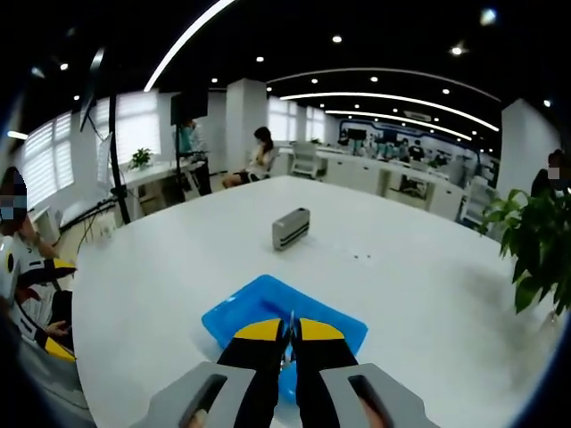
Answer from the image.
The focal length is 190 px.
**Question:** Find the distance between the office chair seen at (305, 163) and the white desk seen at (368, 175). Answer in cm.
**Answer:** About 105.2 centimetres

